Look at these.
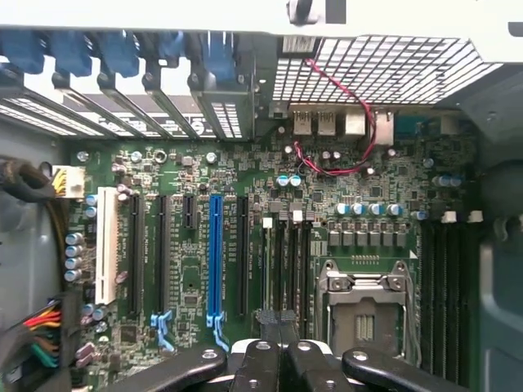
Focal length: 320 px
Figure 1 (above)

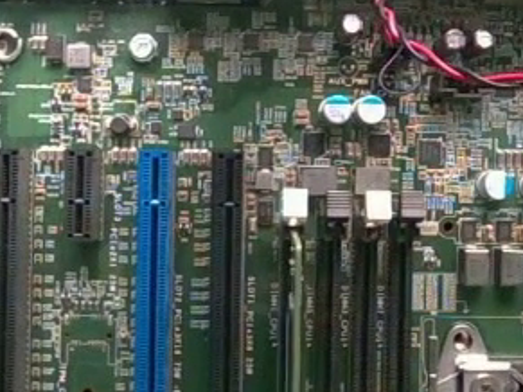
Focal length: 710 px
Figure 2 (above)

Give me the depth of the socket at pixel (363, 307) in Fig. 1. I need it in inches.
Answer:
~10 inches
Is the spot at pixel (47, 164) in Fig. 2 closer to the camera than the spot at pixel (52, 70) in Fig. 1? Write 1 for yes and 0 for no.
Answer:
0
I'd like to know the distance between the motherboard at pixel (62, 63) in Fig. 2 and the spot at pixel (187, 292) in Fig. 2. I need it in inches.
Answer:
~3 inches
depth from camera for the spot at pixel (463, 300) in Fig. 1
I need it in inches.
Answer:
~10 inches
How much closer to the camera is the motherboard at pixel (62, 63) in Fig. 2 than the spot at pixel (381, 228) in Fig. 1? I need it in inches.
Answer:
2 inches
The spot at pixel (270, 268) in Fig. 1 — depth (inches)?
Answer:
~10 inches
